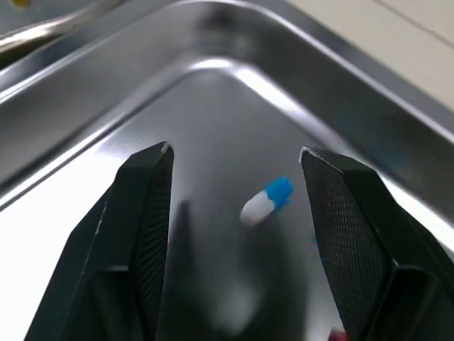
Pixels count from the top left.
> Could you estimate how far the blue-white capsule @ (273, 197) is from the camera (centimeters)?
approximately 12.2 cm
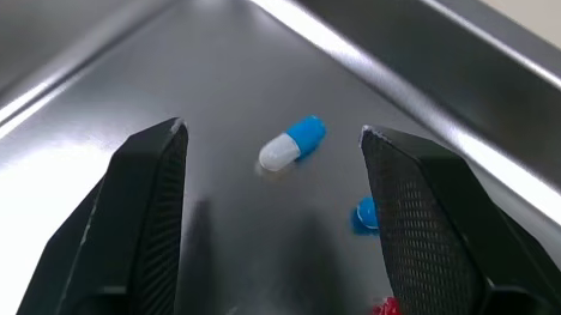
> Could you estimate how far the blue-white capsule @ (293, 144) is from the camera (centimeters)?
approximately 12.4 cm
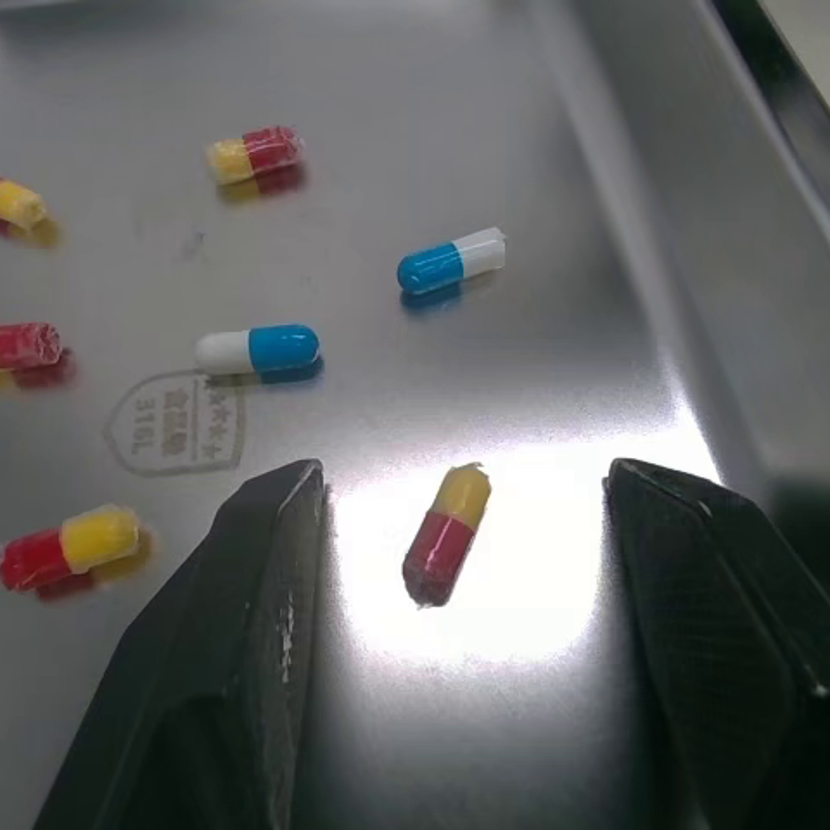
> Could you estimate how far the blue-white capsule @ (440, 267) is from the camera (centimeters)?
approximately 11.8 cm
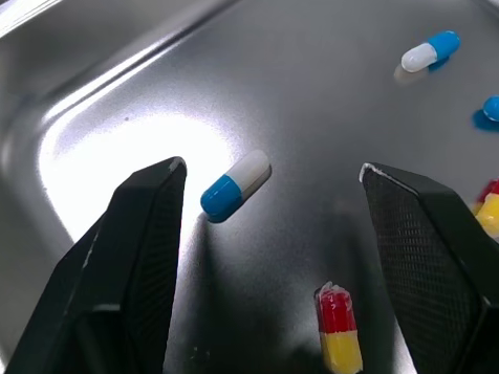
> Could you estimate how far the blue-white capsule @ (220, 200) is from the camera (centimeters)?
approximately 11.6 cm
